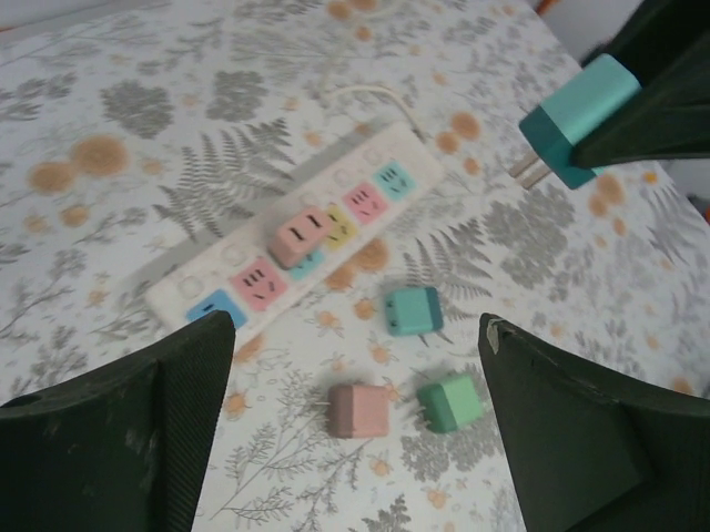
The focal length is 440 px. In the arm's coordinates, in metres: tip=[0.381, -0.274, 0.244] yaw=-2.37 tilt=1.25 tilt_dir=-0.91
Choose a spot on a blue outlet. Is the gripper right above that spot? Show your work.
Blue outlet: pixel (393, 177)
Going straight down, the gripper lands at: (269, 385)
Offset right in the image ~ 0.101 m
Offset up in the image ~ 0.197 m
Image right, in the arm's axes = (cos(yaw), sin(yaw)) = (cos(-2.37), sin(-2.37)) = (-0.717, -0.697)
Image up, in the arm's axes = (-sin(yaw), cos(yaw)) = (0.697, -0.717)
Move = offset right * image right + offset up * image up = 0.101 * (-0.717, -0.697) + 0.197 * (0.697, -0.717) = (0.065, -0.212) m
New position = tip + move = (0.381, -0.274) + (0.065, -0.212) = (0.446, -0.486) m
Distance to move = sqrt(0.065**2 + (-0.212)**2) = 0.222 m
Lined up (within 0.02 m)? 0.222 >= 0.02, so no
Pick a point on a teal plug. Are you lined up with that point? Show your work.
Teal plug: pixel (413, 309)
Going straight down, the gripper lands at: (269, 385)
Offset right in the image ~ 0.120 m
Offset up in the image ~ 0.069 m
Image right, in the arm's axes = (cos(yaw), sin(yaw)) = (cos(-2.37), sin(-2.37)) = (-0.717, -0.697)
Image up, in the arm's axes = (-sin(yaw), cos(yaw)) = (0.697, -0.717)
Move = offset right * image right + offset up * image up = 0.120 * (-0.717, -0.697) + 0.069 * (0.697, -0.717) = (-0.038, -0.133) m
New position = tip + move = (0.381, -0.274) + (-0.038, -0.133) = (0.343, -0.407) m
Distance to move = sqrt((-0.038)**2 + (-0.133)**2) = 0.138 m
Lined up (within 0.02 m)? 0.138 >= 0.02, so no
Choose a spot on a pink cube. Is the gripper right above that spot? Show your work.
Pink cube: pixel (304, 232)
Going straight down, the gripper lands at: (269, 385)
Offset right in the image ~ 0.008 m
Offset up in the image ~ 0.105 m
Image right, in the arm's axes = (cos(yaw), sin(yaw)) = (cos(-2.37), sin(-2.37)) = (-0.717, -0.697)
Image up, in the arm's axes = (-sin(yaw), cos(yaw)) = (0.697, -0.717)
Move = offset right * image right + offset up * image up = 0.008 * (-0.717, -0.697) + 0.105 * (0.697, -0.717) = (0.067, -0.081) m
New position = tip + move = (0.381, -0.274) + (0.067, -0.081) = (0.448, -0.355) m
Distance to move = sqrt(0.067**2 + (-0.081)**2) = 0.105 m
Lined up (within 0.02 m)? 0.105 >= 0.02, so no
